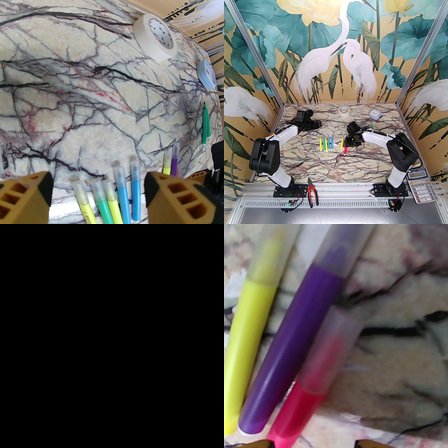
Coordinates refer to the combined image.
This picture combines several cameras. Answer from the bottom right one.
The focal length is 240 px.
| the caps at (355,227) side relative to gripper (left/right) | Right. |
| fingertip plane to the pink pen at (300,411) | 1 centimeter. |
| TCP advance needed to reach the caps at (355,227) | 4 centimeters. |
| finger alignment to the pink pen at (300,411) | 1 centimeter to the left / 0 centimeters up. |
